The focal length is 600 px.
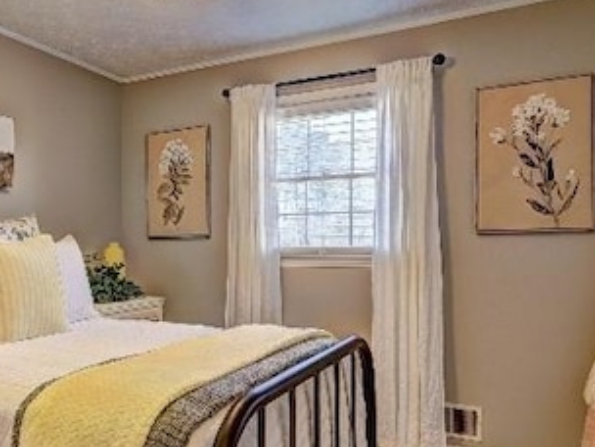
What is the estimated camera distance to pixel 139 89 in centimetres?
422

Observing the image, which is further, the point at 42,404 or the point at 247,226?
the point at 247,226

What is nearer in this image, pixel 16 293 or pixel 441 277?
pixel 16 293

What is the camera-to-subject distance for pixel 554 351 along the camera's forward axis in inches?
128

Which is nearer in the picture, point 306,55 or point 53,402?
point 53,402

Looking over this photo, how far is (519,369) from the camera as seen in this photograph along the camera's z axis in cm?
330

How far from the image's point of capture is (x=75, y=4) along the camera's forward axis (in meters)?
2.92

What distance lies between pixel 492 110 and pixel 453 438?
67.9 inches

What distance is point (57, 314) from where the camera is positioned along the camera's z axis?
7.75ft

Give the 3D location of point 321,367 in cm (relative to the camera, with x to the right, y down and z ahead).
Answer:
(6, 43, 183)

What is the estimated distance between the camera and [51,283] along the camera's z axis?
93.4 inches

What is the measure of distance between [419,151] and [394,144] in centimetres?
14

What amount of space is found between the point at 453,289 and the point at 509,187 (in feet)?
1.93

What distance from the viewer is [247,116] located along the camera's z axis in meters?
3.79

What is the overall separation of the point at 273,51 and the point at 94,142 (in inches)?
52.0

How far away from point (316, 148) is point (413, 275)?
989 millimetres

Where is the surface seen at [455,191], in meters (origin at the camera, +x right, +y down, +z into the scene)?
(0.80, -0.16, 3.45)

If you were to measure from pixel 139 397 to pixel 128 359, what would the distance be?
0.49 meters

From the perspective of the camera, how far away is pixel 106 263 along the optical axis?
149 inches

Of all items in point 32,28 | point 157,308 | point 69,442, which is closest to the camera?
point 69,442

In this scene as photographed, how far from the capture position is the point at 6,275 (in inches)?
85.8

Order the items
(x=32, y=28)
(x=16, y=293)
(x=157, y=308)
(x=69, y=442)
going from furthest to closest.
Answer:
1. (x=157, y=308)
2. (x=32, y=28)
3. (x=16, y=293)
4. (x=69, y=442)

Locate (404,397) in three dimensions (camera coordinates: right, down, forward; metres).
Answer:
(0.54, 0.93, 3.33)
